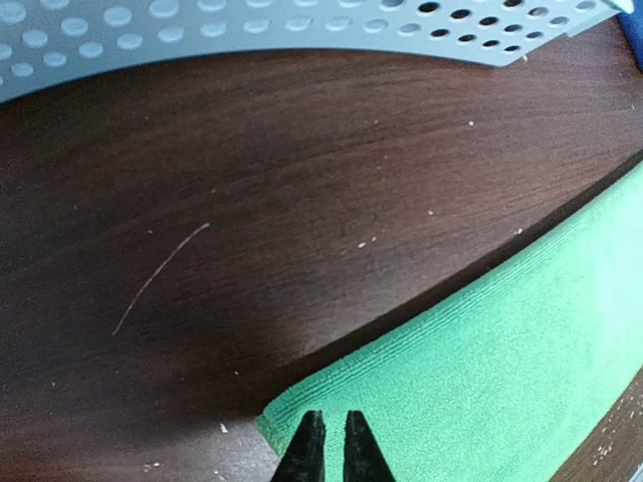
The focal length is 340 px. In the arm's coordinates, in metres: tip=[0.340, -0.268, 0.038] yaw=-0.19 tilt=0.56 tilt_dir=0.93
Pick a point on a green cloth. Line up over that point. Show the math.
Green cloth: at (485, 389)
Where the gripper would land: (315, 399)
Offset right in the image ≈ 0.082 m
Offset up in the image ≈ -0.008 m (measured in the arm's xy plane; from this camera angle, the point appears above the landing spot)
Image right, in the arm's axes = (cos(yaw), sin(yaw)) = (cos(-0.19), sin(-0.19)) = (0.982, -0.189)
Image up, in the arm's axes = (-sin(yaw), cos(yaw)) = (0.189, 0.982)
Move = offset right * image right + offset up * image up = 0.082 * (0.982, -0.189) + (-0.008) * (0.189, 0.982) = (0.079, -0.023) m
New position = tip + move = (0.340, -0.268) + (0.079, -0.023) = (0.419, -0.291) m
Distance to move = sqrt(0.079^2 + (-0.023)^2) = 0.082 m
Lined up to begin with (within 0.02 m)? 0.082 >= 0.02, so no
